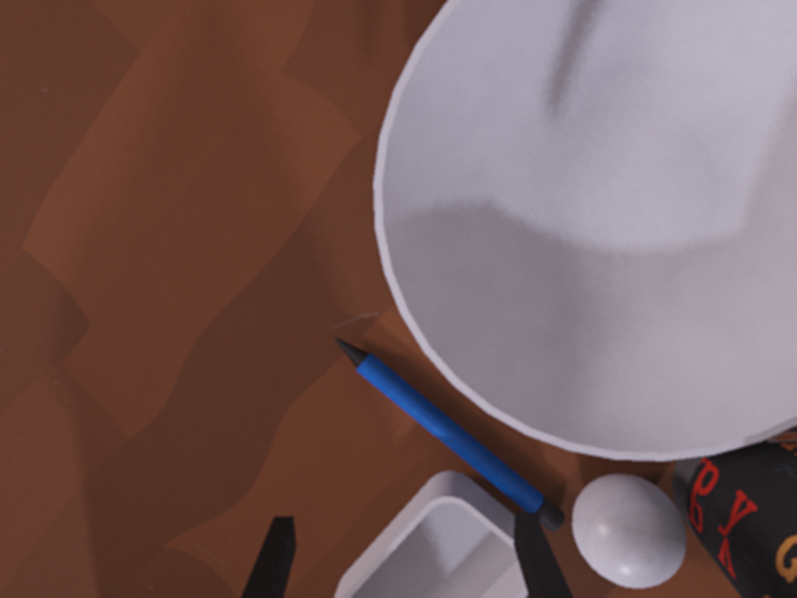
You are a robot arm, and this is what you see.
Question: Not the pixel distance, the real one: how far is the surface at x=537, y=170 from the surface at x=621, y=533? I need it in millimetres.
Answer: roughly 147 mm

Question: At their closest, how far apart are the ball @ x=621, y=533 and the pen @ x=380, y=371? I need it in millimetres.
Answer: roughly 5 mm

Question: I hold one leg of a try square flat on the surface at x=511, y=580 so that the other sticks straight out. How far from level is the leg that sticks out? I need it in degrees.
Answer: roughly 1 deg

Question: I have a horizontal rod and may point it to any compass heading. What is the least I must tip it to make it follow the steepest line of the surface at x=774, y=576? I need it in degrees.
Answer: roughly 90 deg

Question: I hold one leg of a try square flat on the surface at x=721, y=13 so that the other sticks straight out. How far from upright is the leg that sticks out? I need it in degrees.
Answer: roughly 36 deg

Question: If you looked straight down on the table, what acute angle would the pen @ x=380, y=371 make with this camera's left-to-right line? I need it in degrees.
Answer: roughly 39 deg

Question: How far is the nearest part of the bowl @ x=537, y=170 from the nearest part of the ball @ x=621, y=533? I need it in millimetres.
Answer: roughly 23 mm

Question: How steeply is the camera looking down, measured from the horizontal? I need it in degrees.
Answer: roughly 79 deg

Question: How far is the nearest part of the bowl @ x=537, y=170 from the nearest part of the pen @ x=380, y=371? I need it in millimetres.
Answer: roughly 37 mm

